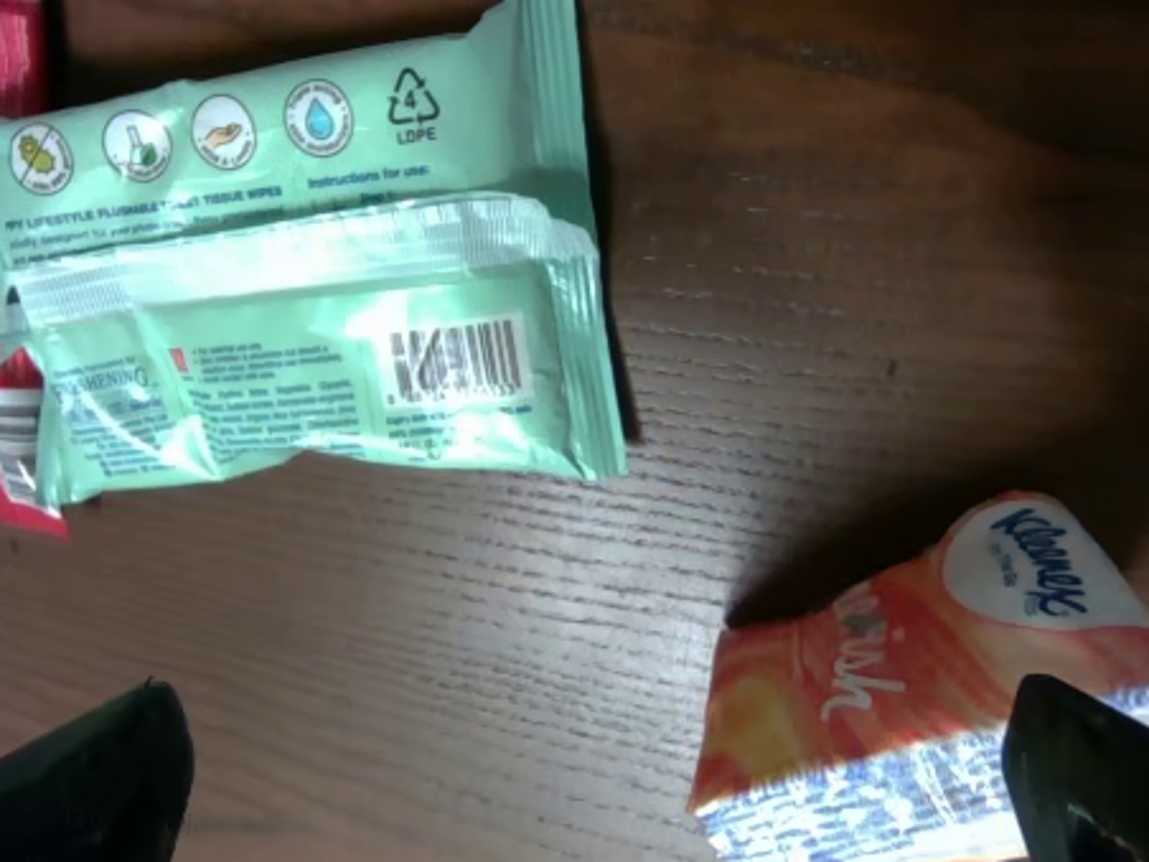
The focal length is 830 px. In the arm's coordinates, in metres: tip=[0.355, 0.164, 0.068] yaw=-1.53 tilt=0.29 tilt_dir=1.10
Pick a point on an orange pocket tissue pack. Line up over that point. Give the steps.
Orange pocket tissue pack: at (847, 789)
Going straight down, the gripper lands at: (682, 519)
Offset right in the image ≈ 0.032 m
Offset up in the image ≈ -0.019 m
Image right, in the arm's axes = (cos(yaw), sin(yaw)) = (cos(-1.53), sin(-1.53)) = (0.041, -0.999)
Image up, in the arm's axes = (-sin(yaw), cos(yaw)) = (0.999, 0.041)
Move = offset right × image right + offset up × image up = 0.032 × (0.041, -0.999) + (-0.019) × (0.999, 0.041) = (-0.018, -0.033) m
Goal = tip + move = (0.355, 0.164) + (-0.018, -0.033) = (0.337, 0.131) m
Length of the move = √((-0.018)² + (-0.033)²) = 0.038 m
Lined up before moving (within 0.02 m)? 0.038 ≥ 0.02, so no
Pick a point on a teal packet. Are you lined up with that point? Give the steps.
Teal packet: at (382, 331)
Going straight down, the gripper lands at: (682, 519)
Offset right in the image ≈ -0.054 m
Offset up in the image ≈ 0.038 m
Image right, in the arm's axes = (cos(yaw), sin(yaw)) = (cos(-1.53), sin(-1.53)) = (0.041, -0.999)
Image up, in the arm's axes = (-sin(yaw), cos(yaw)) = (0.999, 0.041)
Move = offset right × image right + offset up × image up = -0.054 × (0.041, -0.999) + 0.038 × (0.999, 0.041) = (0.036, 0.056) m
Goal = tip + move = (0.355, 0.164) + (0.036, 0.056) = (0.391, 0.220) m
Length of the move = √(0.036² + 0.056²) = 0.067 m
Lined up (within 0.02 m)? 0.067 ≥ 0.02, so no
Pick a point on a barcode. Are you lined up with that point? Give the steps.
Barcode: at (456, 359)
Going straight down, the gripper lands at: (682, 519)
Offset right in the image ≈ -0.041 m
Offset up in the image ≈ 0.034 m
Image right, in the arm's axes = (cos(yaw), sin(yaw)) = (cos(-1.53), sin(-1.53)) = (0.041, -0.999)
Image up, in the arm's axes = (-sin(yaw), cos(yaw)) = (0.999, 0.041)
Move = offset right × image right + offset up × image up = -0.041 × (0.041, -0.999) + 0.034 × (0.999, 0.041) = (0.032, 0.042) m
Goal = tip + move = (0.355, 0.164) + (0.032, 0.042) = (0.387, 0.206) m
Length of the move = √(0.032² + 0.042²) = 0.053 m
Lined up (within 0.02 m)? 0.053 ≥ 0.02, so no
